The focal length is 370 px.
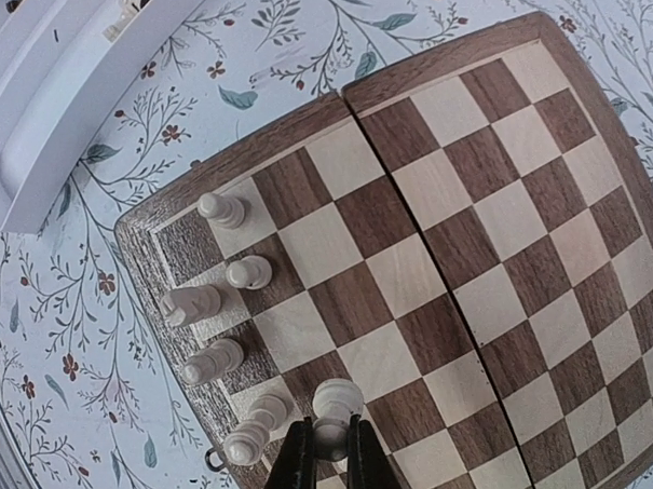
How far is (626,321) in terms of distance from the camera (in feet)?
0.491

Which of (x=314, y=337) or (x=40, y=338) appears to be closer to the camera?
(x=314, y=337)

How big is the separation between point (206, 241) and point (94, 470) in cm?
20.7

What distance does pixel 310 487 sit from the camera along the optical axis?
62mm

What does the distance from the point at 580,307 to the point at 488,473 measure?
9.7 centimetres

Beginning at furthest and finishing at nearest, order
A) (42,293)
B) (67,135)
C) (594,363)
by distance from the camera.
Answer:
(42,293) > (67,135) > (594,363)

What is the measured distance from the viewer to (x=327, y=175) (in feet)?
0.559

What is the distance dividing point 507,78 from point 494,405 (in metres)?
0.167

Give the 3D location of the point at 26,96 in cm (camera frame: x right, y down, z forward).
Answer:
(-25.2, -12.5, 22.0)

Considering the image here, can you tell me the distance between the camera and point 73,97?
0.179 metres

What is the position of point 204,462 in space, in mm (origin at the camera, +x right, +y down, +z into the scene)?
(-76, 136, 194)

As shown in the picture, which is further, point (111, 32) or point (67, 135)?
point (111, 32)

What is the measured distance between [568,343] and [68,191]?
0.323 metres

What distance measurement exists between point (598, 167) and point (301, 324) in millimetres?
176

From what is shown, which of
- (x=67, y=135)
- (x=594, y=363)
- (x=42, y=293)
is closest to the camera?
(x=594, y=363)

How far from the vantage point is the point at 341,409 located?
9.6 centimetres

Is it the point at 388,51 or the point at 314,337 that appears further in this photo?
the point at 388,51

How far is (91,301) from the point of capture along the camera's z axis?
20.8 centimetres

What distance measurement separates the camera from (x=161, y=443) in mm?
197

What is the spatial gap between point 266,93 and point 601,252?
0.680ft

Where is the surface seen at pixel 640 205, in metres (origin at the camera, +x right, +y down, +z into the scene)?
(0.175, -0.022, 0.153)

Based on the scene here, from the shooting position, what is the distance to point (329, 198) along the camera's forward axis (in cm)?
17.0

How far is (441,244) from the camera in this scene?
0.535 ft
